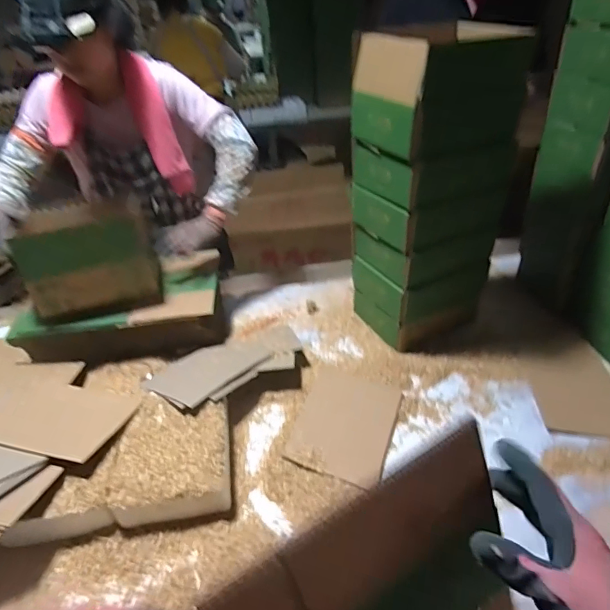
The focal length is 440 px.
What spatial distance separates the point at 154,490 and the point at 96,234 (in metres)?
0.558

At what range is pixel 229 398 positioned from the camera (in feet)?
3.062

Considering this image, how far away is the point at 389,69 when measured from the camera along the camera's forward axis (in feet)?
2.523

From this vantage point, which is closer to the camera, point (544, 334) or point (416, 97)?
point (416, 97)

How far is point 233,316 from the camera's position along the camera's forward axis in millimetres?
1192

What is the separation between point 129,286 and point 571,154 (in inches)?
41.33

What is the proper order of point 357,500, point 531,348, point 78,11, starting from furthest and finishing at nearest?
point 531,348
point 78,11
point 357,500

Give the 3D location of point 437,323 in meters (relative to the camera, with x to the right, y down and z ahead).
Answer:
(0.312, 0.045, 1.027)

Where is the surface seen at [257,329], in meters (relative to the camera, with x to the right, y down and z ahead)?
(-0.124, 0.063, 1.144)

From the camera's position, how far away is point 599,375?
97.7 cm

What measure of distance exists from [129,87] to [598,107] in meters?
1.060

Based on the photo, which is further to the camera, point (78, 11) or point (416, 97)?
point (78, 11)

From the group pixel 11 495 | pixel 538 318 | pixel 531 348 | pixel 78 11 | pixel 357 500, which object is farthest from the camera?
pixel 538 318

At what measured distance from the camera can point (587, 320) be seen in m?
1.055

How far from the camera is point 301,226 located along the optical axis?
2.071 metres

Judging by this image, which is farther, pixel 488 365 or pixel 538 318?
pixel 538 318

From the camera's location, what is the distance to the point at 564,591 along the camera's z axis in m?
0.289

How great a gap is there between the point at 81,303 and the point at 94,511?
18.00 inches

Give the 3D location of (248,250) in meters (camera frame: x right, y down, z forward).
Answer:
(-0.267, -0.257, 2.071)

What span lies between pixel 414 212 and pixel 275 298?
1.798 ft

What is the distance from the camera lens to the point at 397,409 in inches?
35.80

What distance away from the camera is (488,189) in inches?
34.14

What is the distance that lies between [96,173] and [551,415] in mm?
1225
